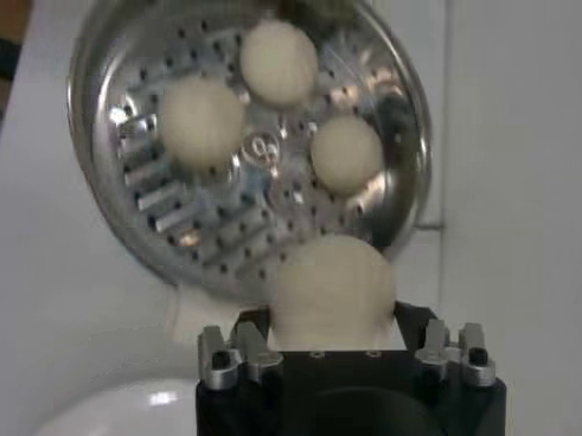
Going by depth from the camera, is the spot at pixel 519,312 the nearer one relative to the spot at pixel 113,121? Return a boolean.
False
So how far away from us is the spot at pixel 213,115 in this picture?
32.4 centimeters.
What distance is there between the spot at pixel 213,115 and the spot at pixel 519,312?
42.3 centimeters.
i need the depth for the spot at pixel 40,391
41.5 centimeters.
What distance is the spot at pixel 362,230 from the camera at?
38.2 centimeters.
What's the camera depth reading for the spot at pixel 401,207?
36.6 centimeters.
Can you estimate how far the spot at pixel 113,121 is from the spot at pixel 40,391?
29.3 centimeters.
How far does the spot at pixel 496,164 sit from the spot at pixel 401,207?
28.7 centimeters.
